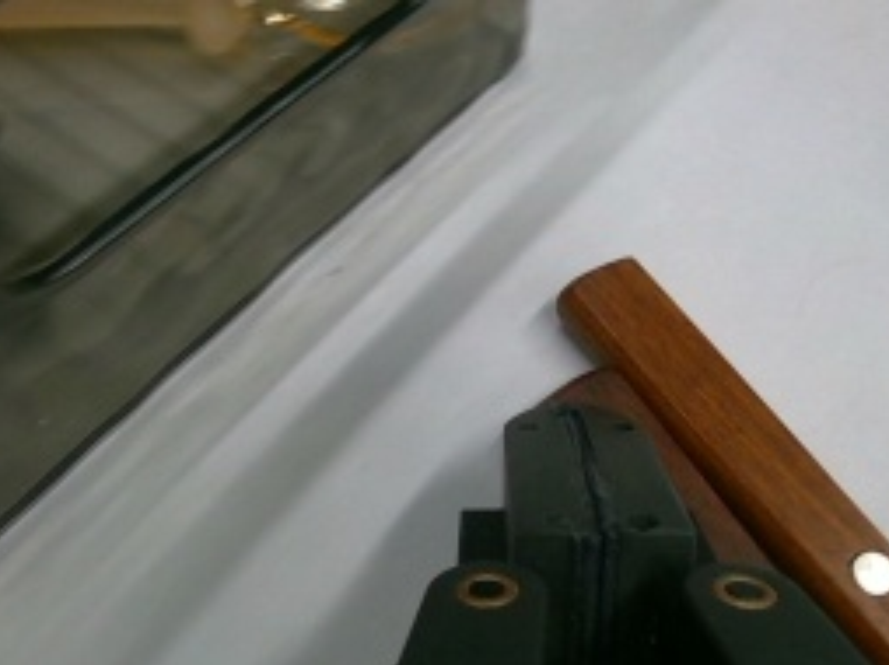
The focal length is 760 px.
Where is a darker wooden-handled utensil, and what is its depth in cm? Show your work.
Position in the image: (813, 530)
Opposite edges: (747, 526), (818, 463)
Size in pixels = sqrt((818 - 747)^2 + (526 - 463)^2) = 95 px
Physical size: about 1.2 cm
Depth = focal length * physical size / size in pixels = 760 * 1.2 / 95 = 9.6 cm
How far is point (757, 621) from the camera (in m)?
0.063
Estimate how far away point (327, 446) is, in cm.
11.4
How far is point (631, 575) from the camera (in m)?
0.072
